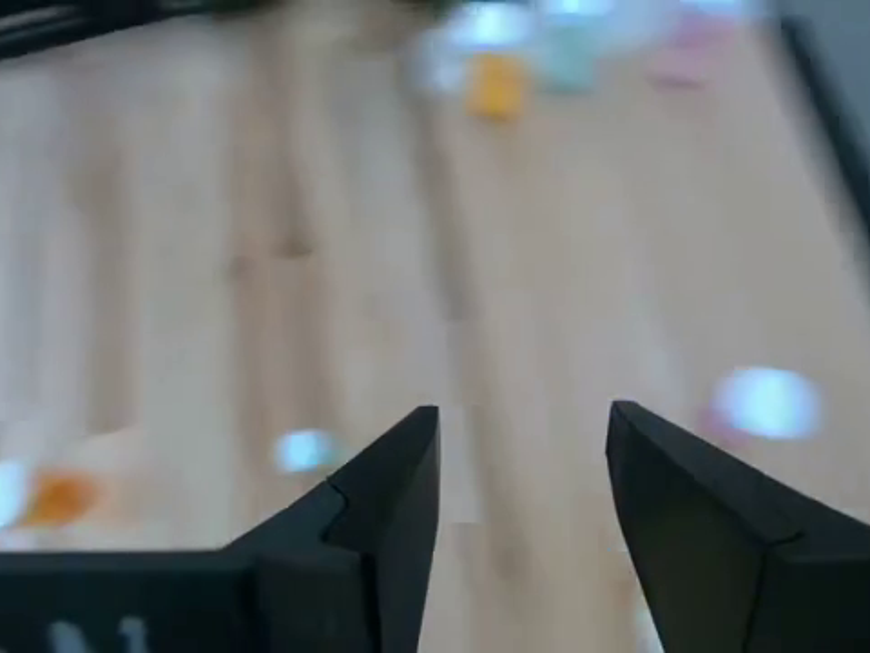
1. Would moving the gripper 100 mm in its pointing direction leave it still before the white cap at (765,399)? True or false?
True
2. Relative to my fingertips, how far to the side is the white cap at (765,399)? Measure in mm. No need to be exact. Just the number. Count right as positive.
128
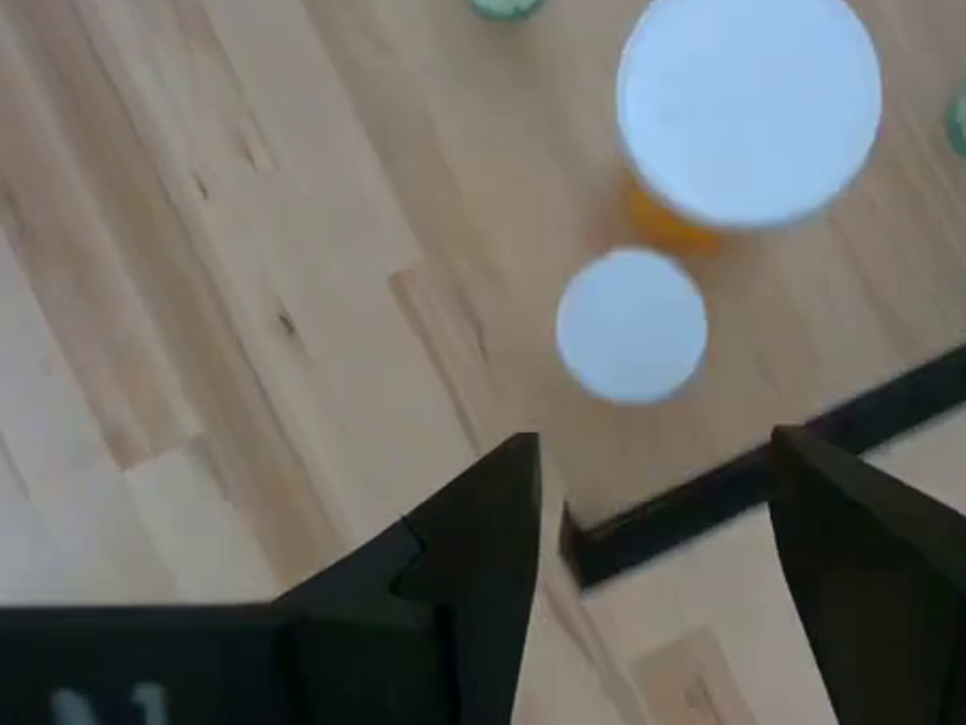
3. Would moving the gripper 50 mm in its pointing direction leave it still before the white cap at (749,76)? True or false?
False
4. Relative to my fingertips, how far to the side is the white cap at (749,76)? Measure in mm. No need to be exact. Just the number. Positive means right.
16
